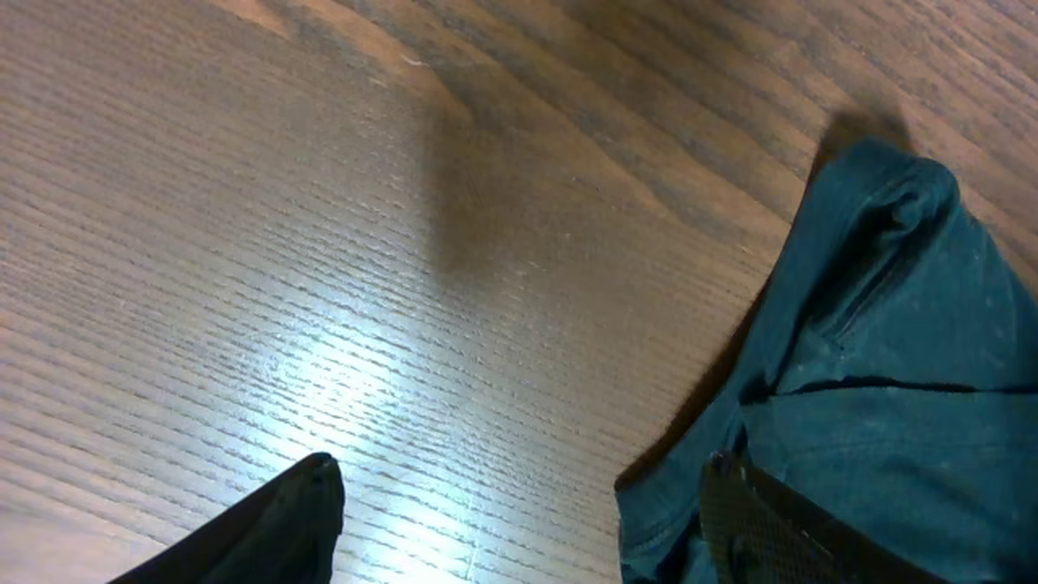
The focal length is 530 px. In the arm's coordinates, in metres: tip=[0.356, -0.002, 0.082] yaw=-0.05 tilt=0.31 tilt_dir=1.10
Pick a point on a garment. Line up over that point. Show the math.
Garment: at (873, 404)
Where the gripper would land: (484, 344)
Offset right in the image ≈ 0.154 m
Offset up in the image ≈ -0.026 m
Image right, in the arm's axes = (cos(yaw), sin(yaw)) = (cos(-0.05), sin(-0.05)) = (0.999, -0.050)
Image up, in the arm's axes = (-sin(yaw), cos(yaw)) = (0.050, 0.999)
Move = offset right × image right + offset up × image up = 0.154 × (0.999, -0.050) + (-0.026) × (0.050, 0.999) = (0.153, -0.034) m
Goal = tip + move = (0.356, -0.002) + (0.153, -0.034) = (0.509, -0.036) m
Length of the move = √(0.153² + (-0.034)²) = 0.157 m
Already lined up (within 0.02 m)? 0.157 ≥ 0.02, so no
